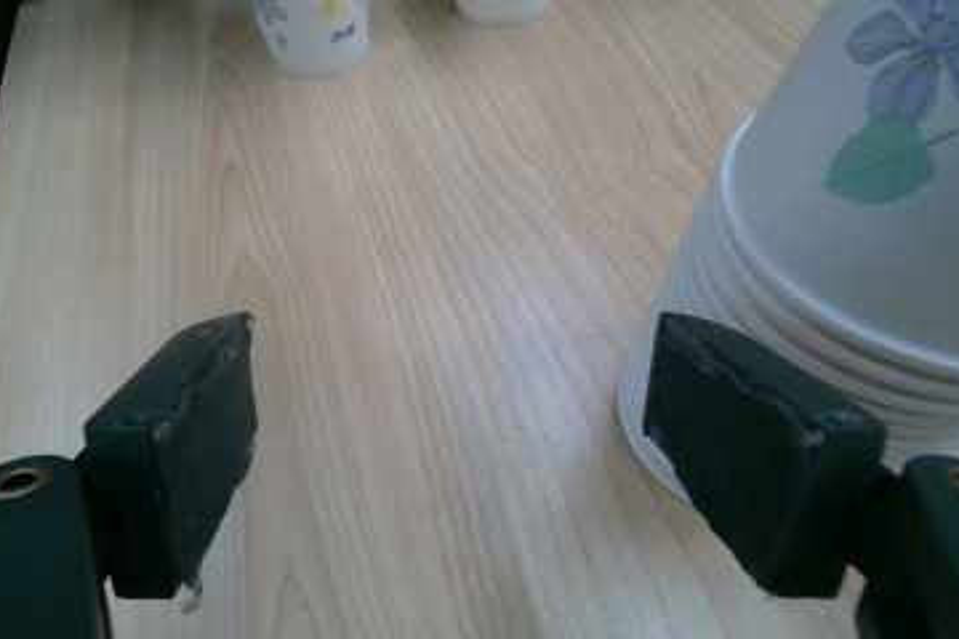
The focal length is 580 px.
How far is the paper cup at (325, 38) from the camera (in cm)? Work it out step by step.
Real span: about 5.1 cm
Edge pixels: (265, 38), (366, 38)
Apparent span = 366 - 265 = 101 px
Distance from the camera = focal length * real span / apparent span = 580 * 5.1 / 101 = 29.3 cm
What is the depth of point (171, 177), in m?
0.27
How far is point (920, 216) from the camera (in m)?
0.08
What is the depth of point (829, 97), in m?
0.09
